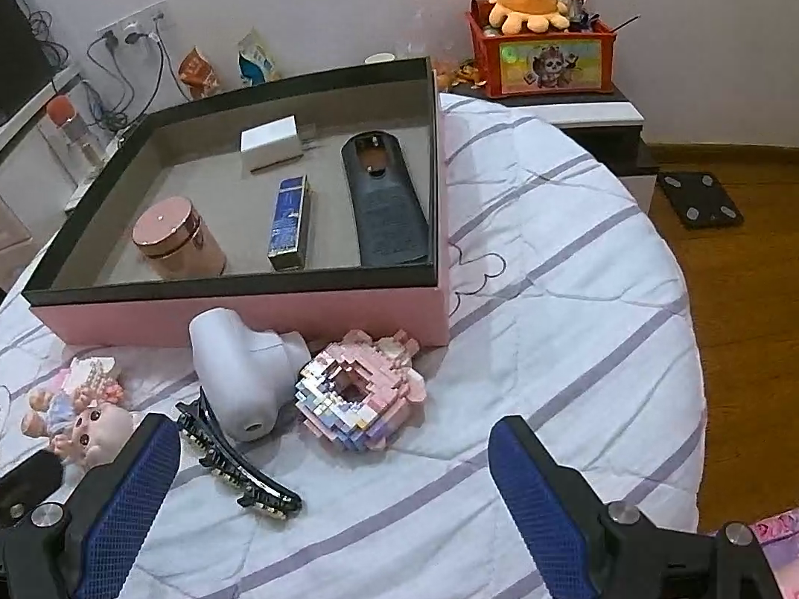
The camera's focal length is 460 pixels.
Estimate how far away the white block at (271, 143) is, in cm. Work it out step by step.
Physical span ≈ 5.1 cm
Edges: (240, 154), (298, 135)
Span in pixels = √((298 − 240)² + (154 − 135)²) = 61 px
Depth = focal length × physical span ÷ span in pixels = 460 × 5.1 ÷ 61 = 38.5 cm
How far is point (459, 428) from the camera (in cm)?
20.0
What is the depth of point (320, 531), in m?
0.186
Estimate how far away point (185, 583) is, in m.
0.182
